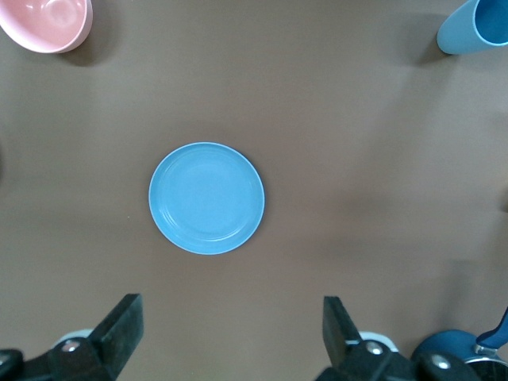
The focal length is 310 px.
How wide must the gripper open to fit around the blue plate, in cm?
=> 19.9 centimetres
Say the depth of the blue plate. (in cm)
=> 54.4 centimetres
